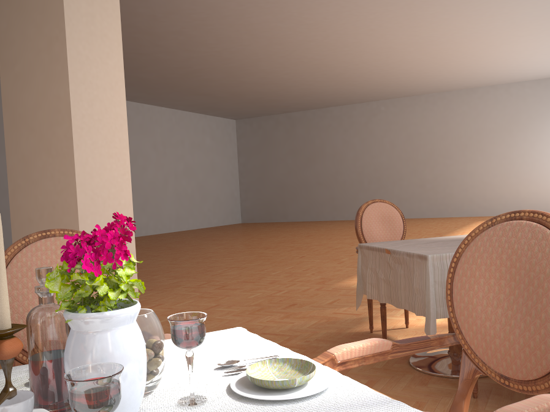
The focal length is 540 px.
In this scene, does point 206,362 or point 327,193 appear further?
point 327,193

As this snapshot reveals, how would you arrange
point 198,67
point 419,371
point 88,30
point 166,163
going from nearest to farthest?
point 419,371
point 88,30
point 198,67
point 166,163

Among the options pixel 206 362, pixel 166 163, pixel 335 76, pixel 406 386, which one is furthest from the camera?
pixel 166 163

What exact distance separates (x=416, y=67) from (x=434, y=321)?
12127 mm

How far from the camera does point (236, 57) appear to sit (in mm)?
11702

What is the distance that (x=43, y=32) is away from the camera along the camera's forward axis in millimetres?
4730

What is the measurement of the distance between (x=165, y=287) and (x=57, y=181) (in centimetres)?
205

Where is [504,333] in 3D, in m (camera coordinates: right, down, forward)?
(0.52, 0.29, 1.22)

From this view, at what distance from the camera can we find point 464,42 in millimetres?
11483

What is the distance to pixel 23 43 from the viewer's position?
4.86 metres

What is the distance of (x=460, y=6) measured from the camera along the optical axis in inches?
361

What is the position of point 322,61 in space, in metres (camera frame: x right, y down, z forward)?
(1.08, -3.30, 12.48)

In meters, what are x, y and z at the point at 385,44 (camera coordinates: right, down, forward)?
(2.31, -3.35, 11.35)

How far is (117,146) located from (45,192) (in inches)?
29.7

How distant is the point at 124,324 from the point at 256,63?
12142mm

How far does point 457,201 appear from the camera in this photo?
17242 mm

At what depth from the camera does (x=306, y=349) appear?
11.4ft

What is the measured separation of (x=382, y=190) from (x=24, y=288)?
687 inches

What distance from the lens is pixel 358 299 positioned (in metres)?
3.27

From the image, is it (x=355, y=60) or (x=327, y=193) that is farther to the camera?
(x=327, y=193)

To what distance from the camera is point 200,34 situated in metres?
9.97

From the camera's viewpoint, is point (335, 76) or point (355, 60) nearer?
point (355, 60)

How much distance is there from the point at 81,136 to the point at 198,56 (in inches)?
285
